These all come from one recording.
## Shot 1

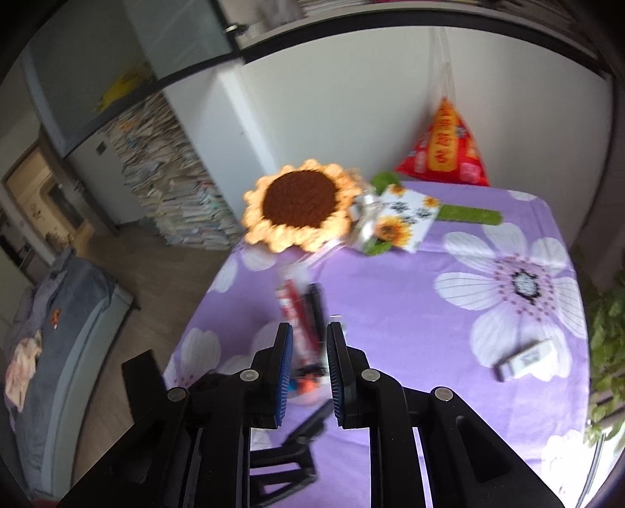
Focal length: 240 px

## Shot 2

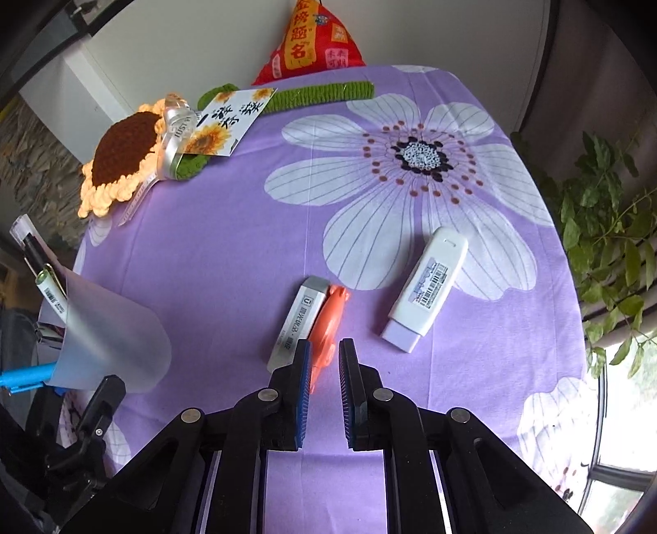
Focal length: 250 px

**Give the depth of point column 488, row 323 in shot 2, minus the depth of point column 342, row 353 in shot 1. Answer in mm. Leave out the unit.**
36

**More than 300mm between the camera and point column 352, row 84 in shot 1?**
yes

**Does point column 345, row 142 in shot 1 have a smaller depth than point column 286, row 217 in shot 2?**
no

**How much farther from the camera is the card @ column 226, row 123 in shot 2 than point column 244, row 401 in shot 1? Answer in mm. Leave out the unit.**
144

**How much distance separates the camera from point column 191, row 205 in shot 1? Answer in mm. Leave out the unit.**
1090

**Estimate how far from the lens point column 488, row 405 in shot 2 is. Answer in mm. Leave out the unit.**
113

